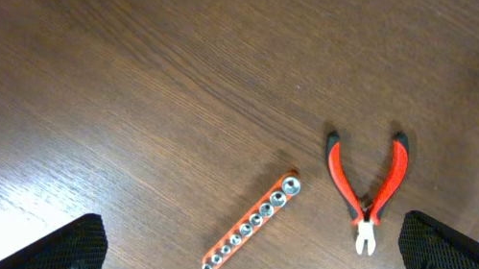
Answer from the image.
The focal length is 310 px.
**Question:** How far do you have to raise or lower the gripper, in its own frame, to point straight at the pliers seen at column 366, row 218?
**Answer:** The TCP, moving up or down in the gripper's frame to center on the pliers seen at column 366, row 218, needs to go 127 millimeters down.

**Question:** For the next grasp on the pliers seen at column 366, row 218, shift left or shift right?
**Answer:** To reach the pliers seen at column 366, row 218, the hand has to go right.

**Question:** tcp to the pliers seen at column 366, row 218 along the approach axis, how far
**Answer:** The gripper's remaining advance to be level with the pliers seen at column 366, row 218 is 136 millimeters.

